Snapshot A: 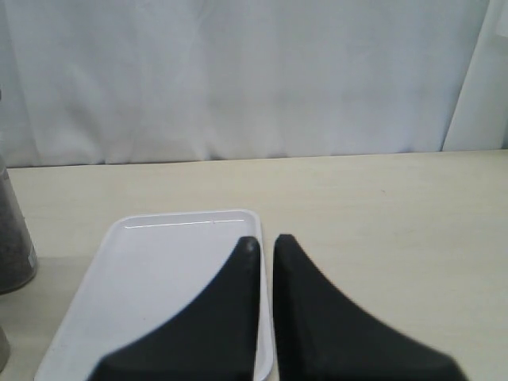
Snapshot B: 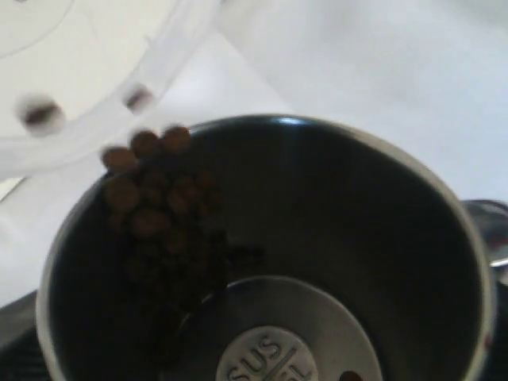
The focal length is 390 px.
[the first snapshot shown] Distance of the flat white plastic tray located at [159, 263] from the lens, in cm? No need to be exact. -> Approx. 46 cm.
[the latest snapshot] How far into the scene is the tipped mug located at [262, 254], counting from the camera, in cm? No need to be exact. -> Approx. 12 cm.
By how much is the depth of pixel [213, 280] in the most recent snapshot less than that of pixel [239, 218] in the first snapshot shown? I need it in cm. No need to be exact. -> 42 cm.
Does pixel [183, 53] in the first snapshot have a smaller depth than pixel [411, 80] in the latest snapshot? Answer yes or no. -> No.
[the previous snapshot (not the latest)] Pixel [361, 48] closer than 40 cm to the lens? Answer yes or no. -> No.
